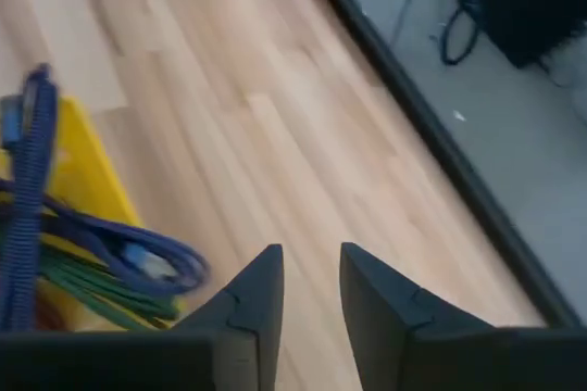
Can you confirm the yellow basket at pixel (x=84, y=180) lies to the right of the end effector? Reply YES or NO. Answer: NO
What advance is still needed to bring the fingertips level with the yellow basket? (in cm) Round it. Leave out the unit. Answer: 13
